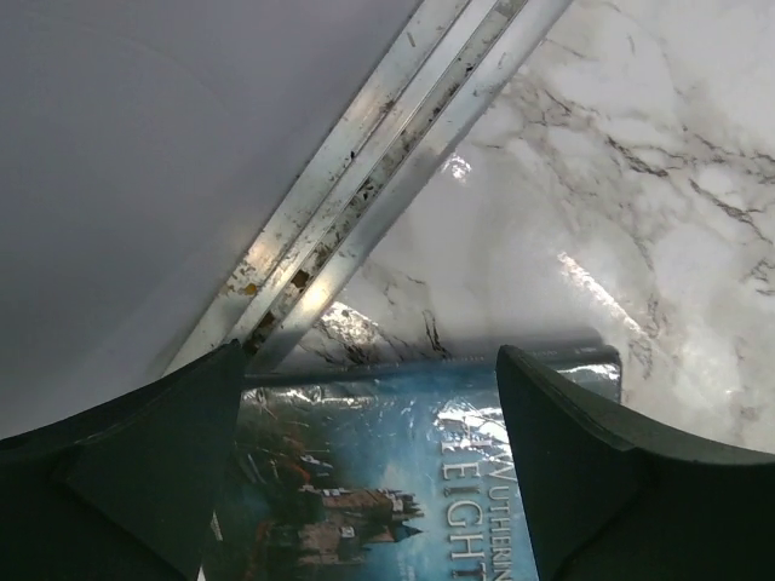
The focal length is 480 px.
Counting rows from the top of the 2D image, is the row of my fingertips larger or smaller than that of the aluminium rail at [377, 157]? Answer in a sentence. The row number is larger for the fingertips.
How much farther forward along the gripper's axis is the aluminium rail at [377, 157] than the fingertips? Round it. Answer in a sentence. Moving straight along its axis, the tool tip reaches the level of the aluminium rail at [377, 157] after 10 cm.
